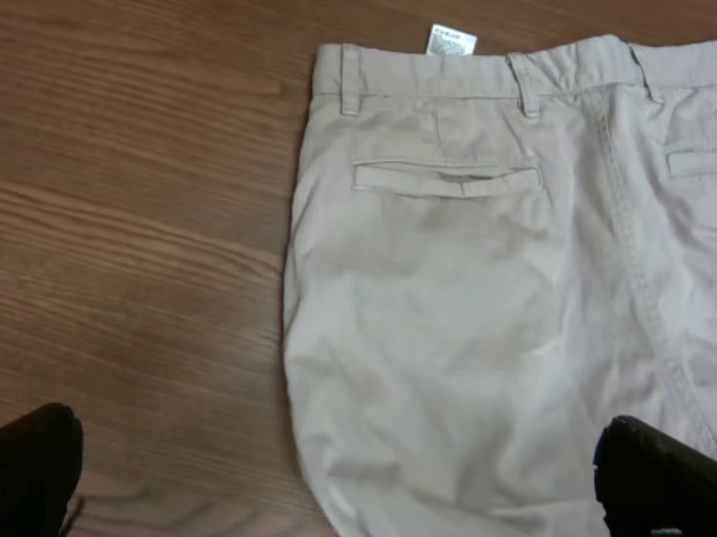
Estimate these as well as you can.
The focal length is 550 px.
Q1. Sliding the shorts at pixel (585, 242) straight sideways out of the frame, which way is the shorter trip, right or left?
A1. right

Q2. If something struck the shorts at pixel (585, 242) on its left as seen in the photo, would the shorts at pixel (585, 242) move toward the middle or the edge of the frame?
A2. the edge

Q3. On a round trip from its current spot to the small white tag at pixel (450, 42) and back, does the gripper's outbound leg head left in the camera view?
A3. no

